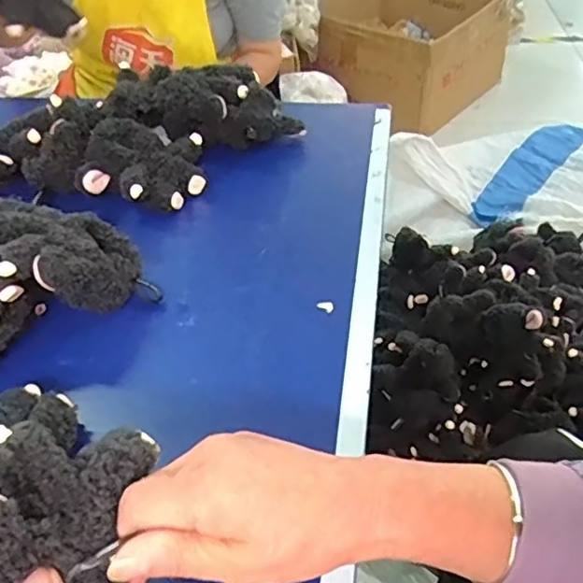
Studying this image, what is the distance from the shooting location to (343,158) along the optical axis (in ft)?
2.219

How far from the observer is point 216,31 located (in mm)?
1027

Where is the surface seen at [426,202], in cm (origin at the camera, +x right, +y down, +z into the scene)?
(32.3, -21.3, 142.1)

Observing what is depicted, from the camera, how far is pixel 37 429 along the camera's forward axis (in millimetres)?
286

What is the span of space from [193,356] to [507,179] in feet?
3.909

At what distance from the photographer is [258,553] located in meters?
0.272

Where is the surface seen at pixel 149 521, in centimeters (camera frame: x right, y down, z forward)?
(-6.6, 10.7, 27.5)

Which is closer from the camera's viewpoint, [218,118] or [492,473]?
[492,473]

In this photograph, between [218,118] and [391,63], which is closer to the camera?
[218,118]

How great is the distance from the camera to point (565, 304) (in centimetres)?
101.6

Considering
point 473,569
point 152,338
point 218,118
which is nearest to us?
point 473,569

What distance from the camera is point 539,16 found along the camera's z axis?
212.8 centimetres

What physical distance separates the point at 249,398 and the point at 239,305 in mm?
99

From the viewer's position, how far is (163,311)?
20.19 inches

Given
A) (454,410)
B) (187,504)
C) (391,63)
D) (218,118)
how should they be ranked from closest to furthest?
(187,504), (218,118), (454,410), (391,63)

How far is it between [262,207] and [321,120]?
0.169m

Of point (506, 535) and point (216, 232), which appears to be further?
point (216, 232)

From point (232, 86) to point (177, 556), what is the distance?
527mm

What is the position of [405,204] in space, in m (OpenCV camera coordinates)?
(0.279, -0.213, 1.447)

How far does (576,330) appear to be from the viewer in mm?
995

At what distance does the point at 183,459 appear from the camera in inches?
11.40

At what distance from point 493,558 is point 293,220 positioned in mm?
378

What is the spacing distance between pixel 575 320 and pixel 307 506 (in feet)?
2.833
